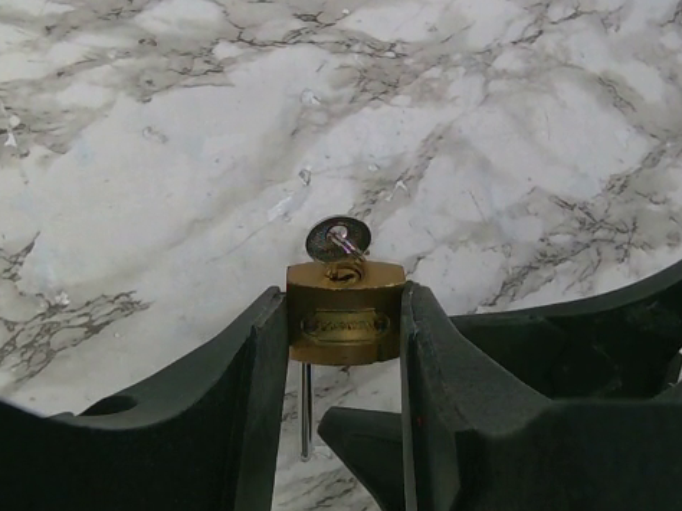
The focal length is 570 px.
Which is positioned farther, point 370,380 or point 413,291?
point 370,380

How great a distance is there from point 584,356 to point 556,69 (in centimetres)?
25.8

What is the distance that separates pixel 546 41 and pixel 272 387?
0.348 m

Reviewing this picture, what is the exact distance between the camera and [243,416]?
0.315 feet

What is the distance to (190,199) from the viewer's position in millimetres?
286

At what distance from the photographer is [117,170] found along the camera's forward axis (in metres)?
0.275

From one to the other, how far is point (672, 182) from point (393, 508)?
0.355 meters

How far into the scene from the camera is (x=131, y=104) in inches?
11.02

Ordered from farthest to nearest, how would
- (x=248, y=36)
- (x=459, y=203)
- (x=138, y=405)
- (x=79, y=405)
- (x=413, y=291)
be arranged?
(x=459, y=203) > (x=248, y=36) > (x=79, y=405) > (x=413, y=291) > (x=138, y=405)

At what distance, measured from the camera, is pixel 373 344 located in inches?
5.64

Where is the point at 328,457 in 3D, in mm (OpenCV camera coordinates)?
(-6, 105, 300)

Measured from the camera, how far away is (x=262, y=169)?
300 millimetres

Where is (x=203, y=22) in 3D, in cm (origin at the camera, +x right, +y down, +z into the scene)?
(-7.2, -12.3, 29.6)

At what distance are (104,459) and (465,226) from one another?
31.0cm

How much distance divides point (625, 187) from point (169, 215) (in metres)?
0.310

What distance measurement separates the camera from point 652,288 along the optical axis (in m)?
0.175

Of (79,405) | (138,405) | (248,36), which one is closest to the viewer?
(138,405)

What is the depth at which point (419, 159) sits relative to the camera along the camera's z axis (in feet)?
1.096

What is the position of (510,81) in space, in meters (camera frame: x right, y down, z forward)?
(0.112, -0.116, 0.364)

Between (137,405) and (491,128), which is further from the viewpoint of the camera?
(491,128)

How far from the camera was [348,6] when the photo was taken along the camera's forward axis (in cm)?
32.7

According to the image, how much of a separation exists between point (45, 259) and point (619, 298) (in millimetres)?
240

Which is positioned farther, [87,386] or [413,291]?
[87,386]
